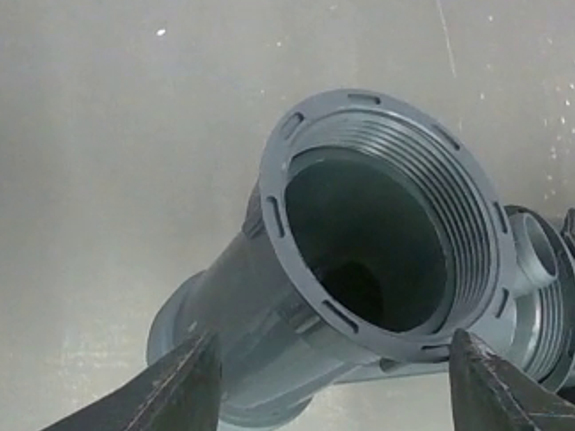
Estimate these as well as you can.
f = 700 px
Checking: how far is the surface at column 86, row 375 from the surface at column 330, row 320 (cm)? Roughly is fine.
25 cm
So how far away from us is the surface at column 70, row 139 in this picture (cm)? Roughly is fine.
35 cm
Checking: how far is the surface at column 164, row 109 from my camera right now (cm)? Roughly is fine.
37 cm
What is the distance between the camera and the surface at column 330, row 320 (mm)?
147 mm
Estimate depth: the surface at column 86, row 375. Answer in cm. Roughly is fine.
36 cm
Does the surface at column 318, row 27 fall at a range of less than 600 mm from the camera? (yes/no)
yes
